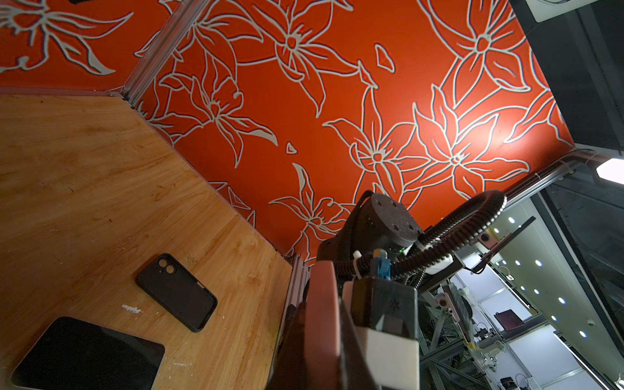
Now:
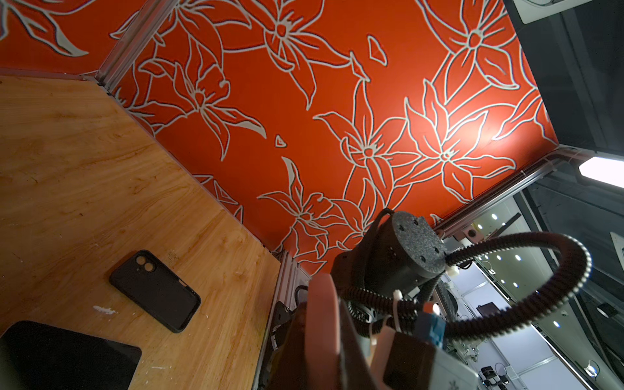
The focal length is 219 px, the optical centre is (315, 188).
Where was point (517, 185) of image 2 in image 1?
[532, 188]
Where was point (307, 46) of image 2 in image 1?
[317, 57]
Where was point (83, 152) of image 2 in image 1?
[111, 163]
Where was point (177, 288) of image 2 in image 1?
[196, 289]
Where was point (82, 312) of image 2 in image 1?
[112, 310]
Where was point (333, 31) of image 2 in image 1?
[341, 41]
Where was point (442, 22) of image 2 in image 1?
[449, 28]
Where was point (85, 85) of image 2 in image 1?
[112, 100]
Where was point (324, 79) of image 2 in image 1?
[333, 88]
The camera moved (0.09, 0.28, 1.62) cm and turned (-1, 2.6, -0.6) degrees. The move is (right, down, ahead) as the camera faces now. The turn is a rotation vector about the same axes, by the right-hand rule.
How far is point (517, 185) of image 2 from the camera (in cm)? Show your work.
Same point in image 1: (532, 188)
Lens distortion: small
Without the rotation = (532, 188) rotated by (1, -2.6, 0.6) degrees = (513, 186)
Parallax in x = 513 - 517 = -4 px, too small to triangulate
Depth by eye: about 70.9 cm
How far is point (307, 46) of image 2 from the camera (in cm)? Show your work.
Same point in image 1: (317, 57)
Lens distortion: small, but non-square pixels can throw off triangulation
Depth by eye: about 60.4 cm
